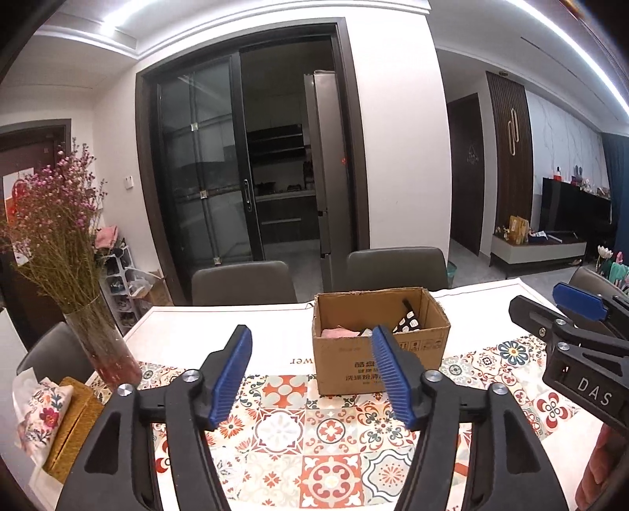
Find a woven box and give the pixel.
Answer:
(73, 426)

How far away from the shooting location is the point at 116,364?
0.390m

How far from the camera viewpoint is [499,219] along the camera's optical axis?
207.5cm

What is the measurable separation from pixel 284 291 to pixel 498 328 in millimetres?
666

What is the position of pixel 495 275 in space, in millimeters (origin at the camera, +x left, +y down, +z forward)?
(-2011, 86, 2096)

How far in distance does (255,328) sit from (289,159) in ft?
10.612

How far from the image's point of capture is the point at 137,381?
43.8 cm

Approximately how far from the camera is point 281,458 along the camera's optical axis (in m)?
0.298

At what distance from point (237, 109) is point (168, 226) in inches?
39.37

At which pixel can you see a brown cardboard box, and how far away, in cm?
[347, 367], 37.8 cm

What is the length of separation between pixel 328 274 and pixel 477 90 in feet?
9.248

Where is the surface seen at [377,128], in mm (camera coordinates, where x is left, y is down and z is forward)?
(-390, -822, 1226)

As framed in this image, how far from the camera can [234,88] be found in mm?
1208

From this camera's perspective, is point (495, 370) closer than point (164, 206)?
Yes

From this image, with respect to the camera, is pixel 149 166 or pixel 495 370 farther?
pixel 149 166

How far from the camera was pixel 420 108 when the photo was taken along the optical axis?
1.145 metres

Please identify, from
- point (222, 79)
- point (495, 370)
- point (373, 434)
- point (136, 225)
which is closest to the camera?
point (373, 434)

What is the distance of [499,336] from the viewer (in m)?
0.466

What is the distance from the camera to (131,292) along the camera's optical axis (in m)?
1.474
